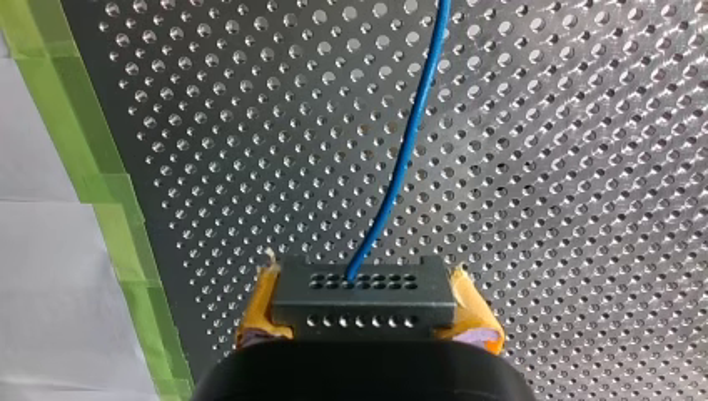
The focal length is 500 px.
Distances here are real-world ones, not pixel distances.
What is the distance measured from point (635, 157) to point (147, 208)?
0.381 metres

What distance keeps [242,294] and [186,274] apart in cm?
5.3

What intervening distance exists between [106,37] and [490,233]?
1.047ft

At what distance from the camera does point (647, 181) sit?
0.376 meters

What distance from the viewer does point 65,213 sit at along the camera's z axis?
1.409 feet

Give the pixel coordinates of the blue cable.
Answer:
(409, 151)

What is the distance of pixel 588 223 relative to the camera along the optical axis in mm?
397

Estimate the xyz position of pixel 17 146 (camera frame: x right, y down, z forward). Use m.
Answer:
(-0.269, -0.054, 0.400)

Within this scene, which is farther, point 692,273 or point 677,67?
point 692,273

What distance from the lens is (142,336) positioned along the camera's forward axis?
49.6 cm

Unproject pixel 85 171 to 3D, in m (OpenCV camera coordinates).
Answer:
(-0.217, -0.035, 0.406)

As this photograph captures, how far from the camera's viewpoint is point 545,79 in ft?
1.127

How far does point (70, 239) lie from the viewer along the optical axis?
1.458 feet

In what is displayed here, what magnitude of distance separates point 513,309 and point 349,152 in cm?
20.5

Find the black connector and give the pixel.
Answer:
(363, 299)

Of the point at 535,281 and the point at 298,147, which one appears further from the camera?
the point at 535,281

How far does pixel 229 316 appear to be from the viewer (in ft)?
1.556

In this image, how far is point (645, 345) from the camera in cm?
45.6

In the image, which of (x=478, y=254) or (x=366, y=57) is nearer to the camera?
(x=366, y=57)
